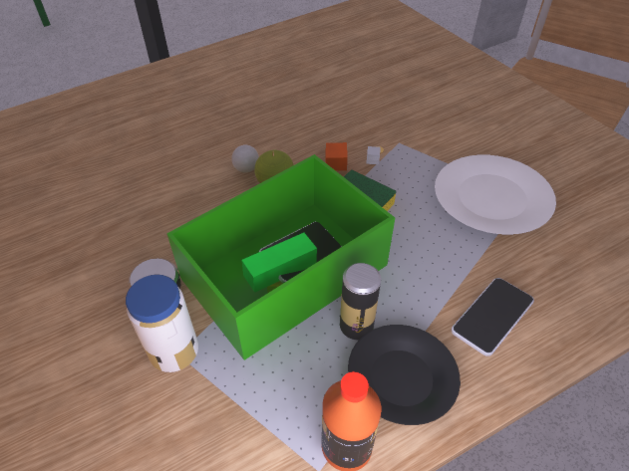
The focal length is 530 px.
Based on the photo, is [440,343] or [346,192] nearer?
[440,343]

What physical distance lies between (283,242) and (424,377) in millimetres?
295

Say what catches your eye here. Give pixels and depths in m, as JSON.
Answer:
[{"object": "block", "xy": [279, 261], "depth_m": 0.829}, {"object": "jar", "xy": [161, 323], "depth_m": 0.690}, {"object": "plate", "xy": [407, 372], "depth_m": 0.791}, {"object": "bottle", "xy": [350, 422], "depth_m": 0.599}]

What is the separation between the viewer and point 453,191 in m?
1.039

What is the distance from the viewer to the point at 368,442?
0.638 m

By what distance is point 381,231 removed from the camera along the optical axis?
83.8cm

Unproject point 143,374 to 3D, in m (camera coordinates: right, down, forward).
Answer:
(-0.263, 0.214, 0.787)

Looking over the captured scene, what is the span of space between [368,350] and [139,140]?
0.713m

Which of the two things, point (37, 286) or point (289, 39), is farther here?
point (289, 39)

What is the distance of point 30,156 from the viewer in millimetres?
1131

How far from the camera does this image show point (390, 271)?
3.021 ft

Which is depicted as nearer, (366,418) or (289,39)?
(366,418)

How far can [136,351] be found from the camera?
32.02 inches

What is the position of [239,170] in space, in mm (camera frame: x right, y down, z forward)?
(-154, -133, 1070)

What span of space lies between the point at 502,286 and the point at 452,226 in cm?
15.0

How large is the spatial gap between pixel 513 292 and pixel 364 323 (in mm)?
266

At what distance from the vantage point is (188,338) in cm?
75.8

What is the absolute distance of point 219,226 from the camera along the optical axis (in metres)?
0.881
